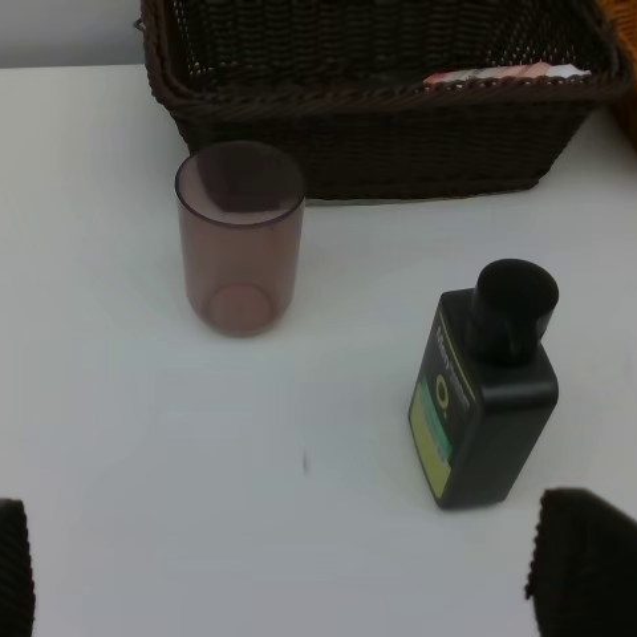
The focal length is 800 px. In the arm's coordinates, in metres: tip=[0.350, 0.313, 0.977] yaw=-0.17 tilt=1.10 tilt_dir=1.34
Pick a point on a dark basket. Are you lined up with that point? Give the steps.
Dark basket: at (385, 147)
Where the gripper would land if lowered vertically: below the image
Offset right in the image: about 0.100 m
Offset up in the image: about 0.348 m
Image right, in the arm's axes = (cos(yaw), sin(yaw)) = (cos(-0.17), sin(-0.17)) = (0.986, -0.169)
Image up, in the arm's axes = (-sin(yaw), cos(yaw)) = (0.169, 0.986)
Move = offset right * image right + offset up * image up = 0.100 * (0.986, -0.169) + 0.348 * (0.169, 0.986) = (0.157, 0.326) m
Goal = tip + move = (0.350, 0.313) + (0.157, 0.326) = (0.507, 0.639) m
Length of the move = sqrt(0.157^2 + 0.326^2) = 0.362 m
Lined up (within 0.02 m)? 0.362 >= 0.02, so no
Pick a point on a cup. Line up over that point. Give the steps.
Cup: at (240, 239)
Where the gripper would land if lowered vertically: below the image
Offset right in the image: about 0.007 m
Offset up in the image: about 0.236 m
Image right, in the arm's axes = (cos(yaw), sin(yaw)) = (cos(-0.17), sin(-0.17)) = (0.986, -0.169)
Image up, in the arm's axes = (-sin(yaw), cos(yaw)) = (0.169, 0.986)
Move = offset right * image right + offset up * image up = 0.007 * (0.986, -0.169) + 0.236 * (0.169, 0.986) = (0.047, 0.232) m
Goal = tip + move = (0.350, 0.313) + (0.047, 0.232) = (0.397, 0.545) m
Length of the move = sqrt(0.047^2 + 0.232^2) = 0.237 m
Lined up before the move (within 0.02 m)? 0.237 >= 0.02, so no
